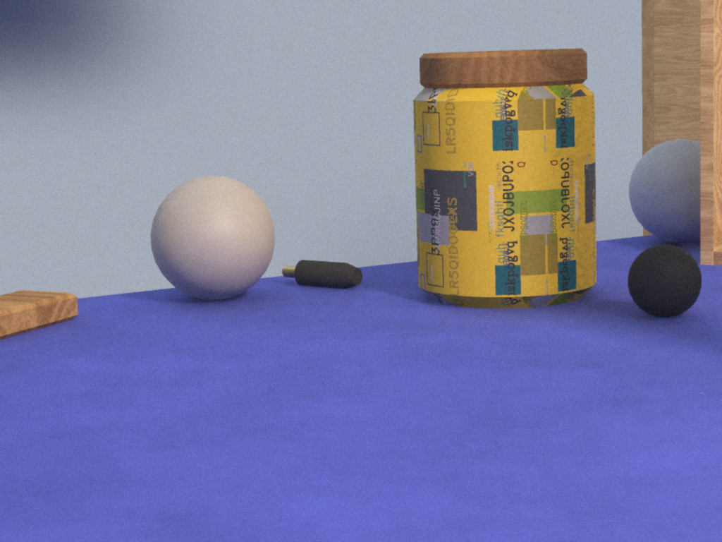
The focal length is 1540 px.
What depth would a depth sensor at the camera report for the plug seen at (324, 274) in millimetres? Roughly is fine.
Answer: 724 millimetres
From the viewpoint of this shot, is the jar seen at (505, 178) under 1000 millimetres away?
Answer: yep
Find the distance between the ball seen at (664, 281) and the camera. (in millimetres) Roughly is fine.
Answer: 610 millimetres
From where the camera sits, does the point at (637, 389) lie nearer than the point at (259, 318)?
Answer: yep
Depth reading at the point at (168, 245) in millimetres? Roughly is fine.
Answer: 682 millimetres
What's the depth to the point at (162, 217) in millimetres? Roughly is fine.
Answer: 687 millimetres
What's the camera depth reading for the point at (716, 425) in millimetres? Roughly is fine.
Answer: 450 millimetres
